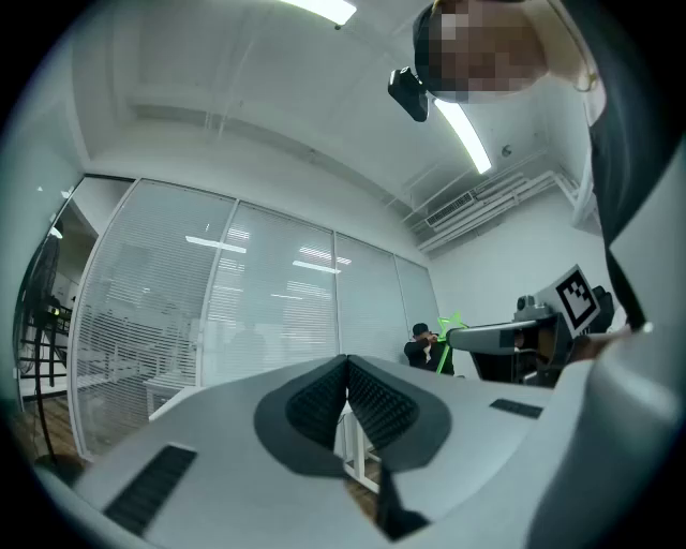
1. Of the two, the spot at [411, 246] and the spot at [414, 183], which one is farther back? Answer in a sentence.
I think the spot at [411, 246].
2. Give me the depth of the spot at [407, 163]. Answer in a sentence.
It's roughly 2.09 meters from the lens.
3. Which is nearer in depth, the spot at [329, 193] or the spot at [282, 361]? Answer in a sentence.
The spot at [282, 361] is closer to the camera.
